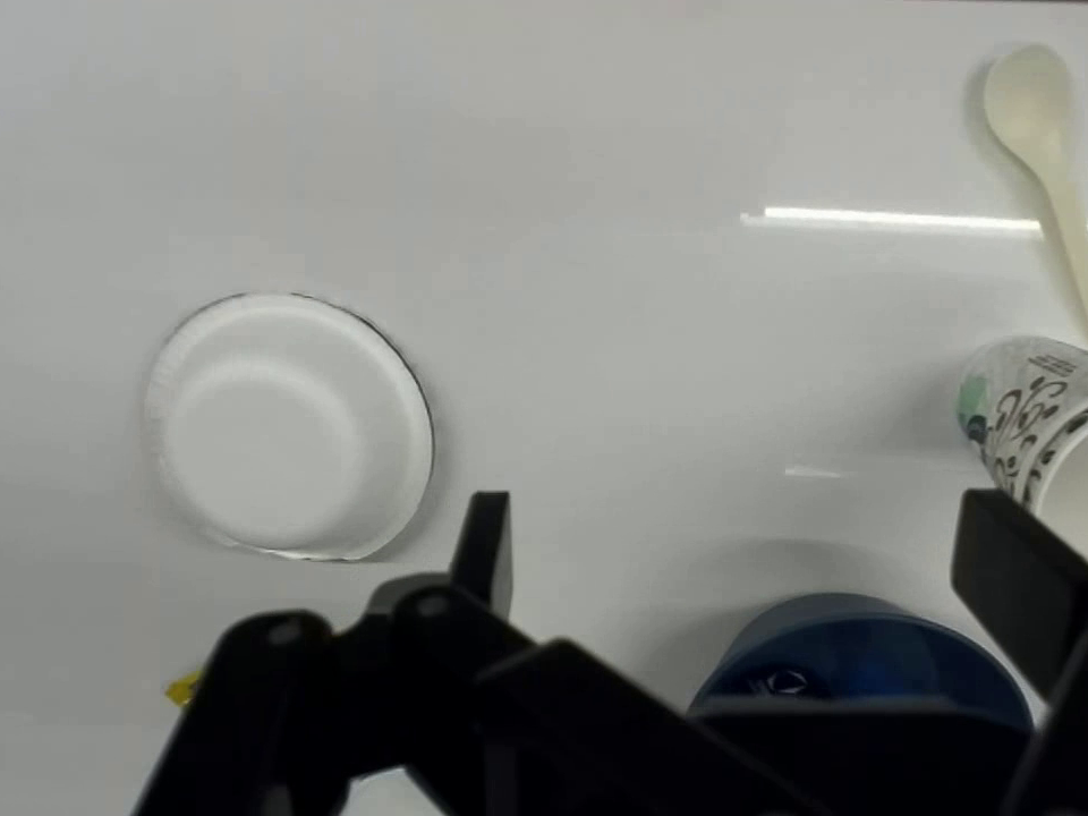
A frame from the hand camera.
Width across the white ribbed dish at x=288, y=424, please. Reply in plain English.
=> Around 15.9cm, I'd say.
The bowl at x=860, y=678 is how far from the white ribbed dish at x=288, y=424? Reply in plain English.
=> About 34.0cm.
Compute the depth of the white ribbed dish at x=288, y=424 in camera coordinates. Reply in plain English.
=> That's 43.6cm.
